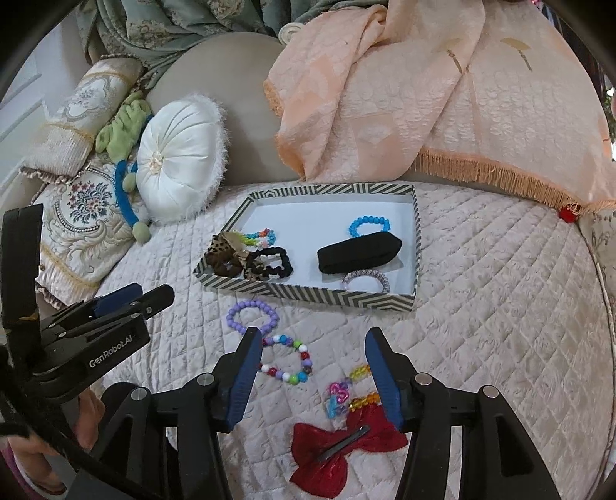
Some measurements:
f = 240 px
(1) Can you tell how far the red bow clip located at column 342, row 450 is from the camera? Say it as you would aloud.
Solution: sixteen centimetres
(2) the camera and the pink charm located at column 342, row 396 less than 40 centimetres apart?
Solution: yes
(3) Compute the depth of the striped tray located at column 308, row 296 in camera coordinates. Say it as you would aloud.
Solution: twenty-nine centimetres
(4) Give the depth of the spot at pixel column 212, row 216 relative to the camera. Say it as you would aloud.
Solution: fifty-five centimetres
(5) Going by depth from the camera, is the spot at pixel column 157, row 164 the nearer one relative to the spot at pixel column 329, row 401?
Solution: no
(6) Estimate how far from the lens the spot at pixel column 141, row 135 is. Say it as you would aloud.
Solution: sixty-two centimetres
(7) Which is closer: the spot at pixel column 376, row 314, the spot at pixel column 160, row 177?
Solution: the spot at pixel column 376, row 314
